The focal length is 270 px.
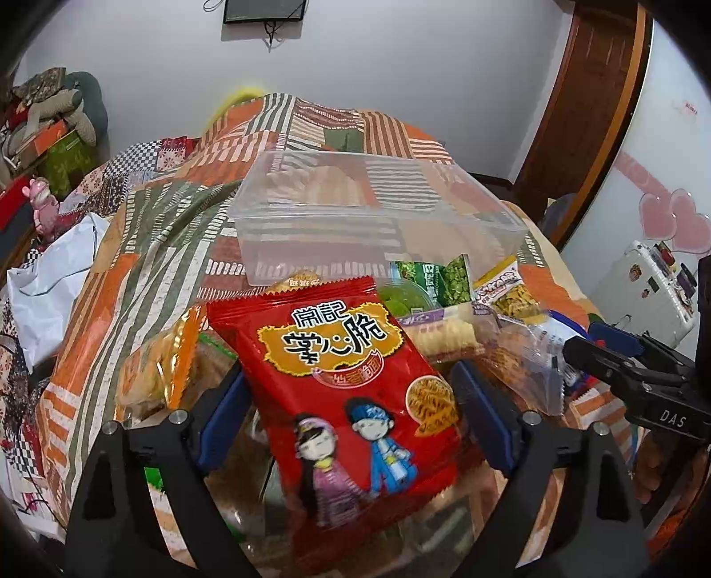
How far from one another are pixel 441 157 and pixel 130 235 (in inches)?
26.22

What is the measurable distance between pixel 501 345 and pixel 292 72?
5.063ft

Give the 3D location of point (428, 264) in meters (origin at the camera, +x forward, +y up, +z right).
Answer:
(0.217, 0.018, 0.059)

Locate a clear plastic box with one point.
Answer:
[377, 218]

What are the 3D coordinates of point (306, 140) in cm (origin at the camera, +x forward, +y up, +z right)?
(51.5, 31.1, -10.6)

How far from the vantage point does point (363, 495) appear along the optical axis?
0.065 meters

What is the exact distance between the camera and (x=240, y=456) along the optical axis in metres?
0.114

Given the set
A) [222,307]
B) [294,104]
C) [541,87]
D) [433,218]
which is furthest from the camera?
[541,87]

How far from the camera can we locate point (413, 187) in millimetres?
333

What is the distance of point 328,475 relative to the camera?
0.067 m

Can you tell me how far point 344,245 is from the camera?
0.672ft

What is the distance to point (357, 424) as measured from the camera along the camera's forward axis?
8.1 cm

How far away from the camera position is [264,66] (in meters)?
1.000

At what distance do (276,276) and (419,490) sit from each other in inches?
7.37

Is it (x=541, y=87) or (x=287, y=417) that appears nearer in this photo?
(x=287, y=417)

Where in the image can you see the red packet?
(351,391)

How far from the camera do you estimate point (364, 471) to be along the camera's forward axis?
2.75 inches

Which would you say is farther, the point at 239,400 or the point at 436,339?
the point at 436,339

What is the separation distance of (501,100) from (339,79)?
1.195 metres
